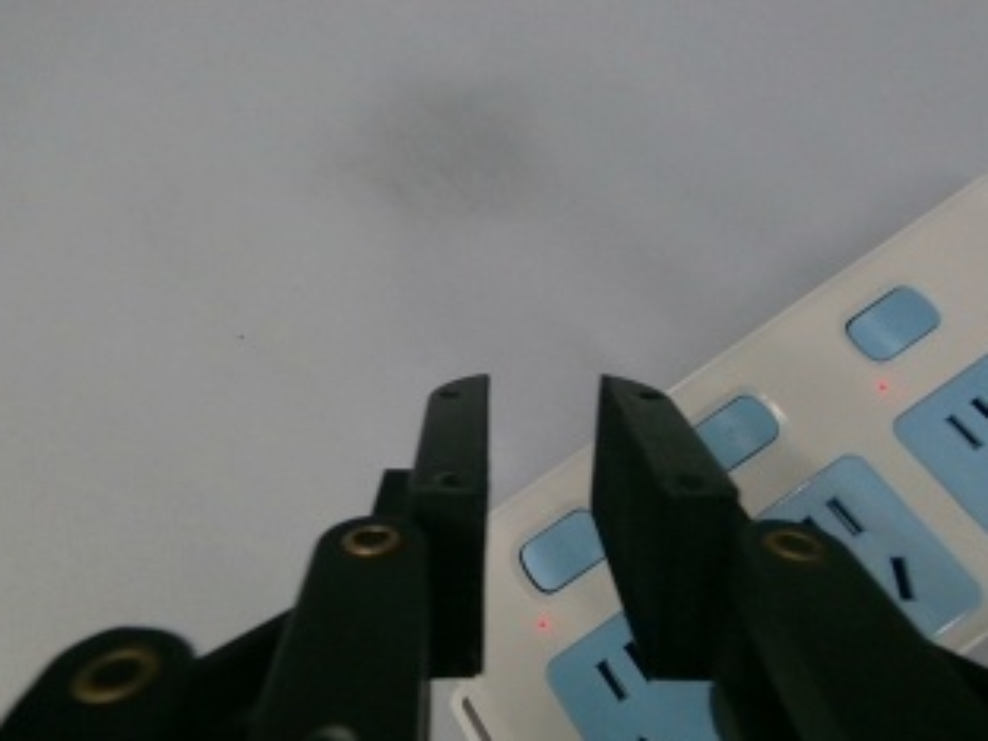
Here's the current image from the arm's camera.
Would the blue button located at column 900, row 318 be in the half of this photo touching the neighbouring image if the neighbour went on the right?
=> yes
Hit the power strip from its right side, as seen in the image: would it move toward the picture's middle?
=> yes
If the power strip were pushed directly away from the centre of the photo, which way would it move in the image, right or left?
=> right
